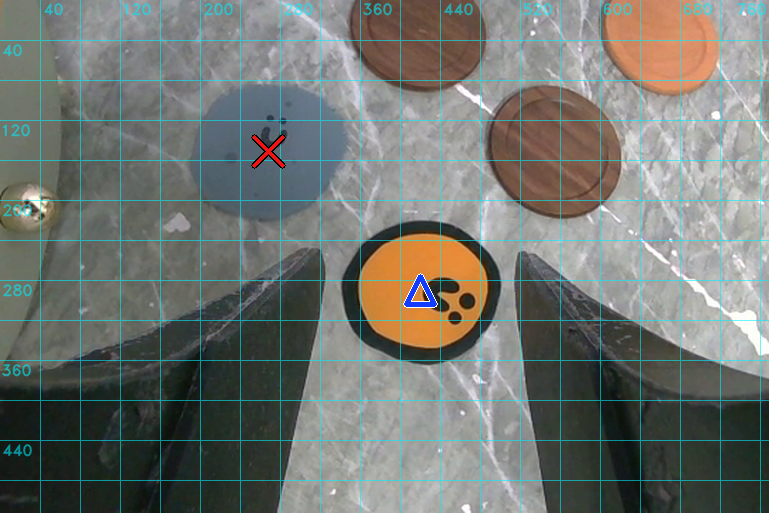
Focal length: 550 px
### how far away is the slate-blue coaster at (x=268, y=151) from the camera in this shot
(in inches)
12.9

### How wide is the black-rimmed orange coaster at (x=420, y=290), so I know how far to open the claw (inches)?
3.4

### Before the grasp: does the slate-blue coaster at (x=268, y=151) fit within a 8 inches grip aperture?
Yes

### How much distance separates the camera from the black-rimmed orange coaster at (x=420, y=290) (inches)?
12.6

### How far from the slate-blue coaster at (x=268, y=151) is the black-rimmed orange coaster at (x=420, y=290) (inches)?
4.8

